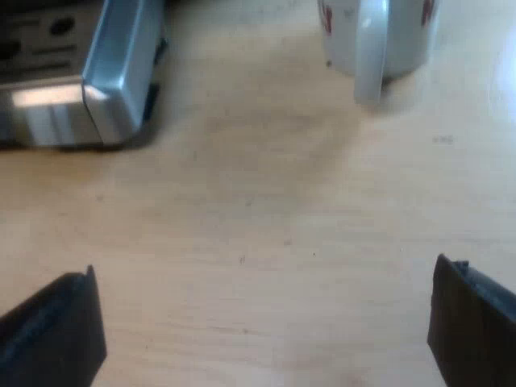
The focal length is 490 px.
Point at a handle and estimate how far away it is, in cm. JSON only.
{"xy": [373, 14], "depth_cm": 27.0}
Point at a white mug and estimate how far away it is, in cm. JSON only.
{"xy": [376, 39], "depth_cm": 27.5}
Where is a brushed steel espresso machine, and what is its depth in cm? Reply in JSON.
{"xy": [77, 58], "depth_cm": 33.1}
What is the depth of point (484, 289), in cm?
9.1
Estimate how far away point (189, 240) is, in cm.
31.4
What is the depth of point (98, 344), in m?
0.107
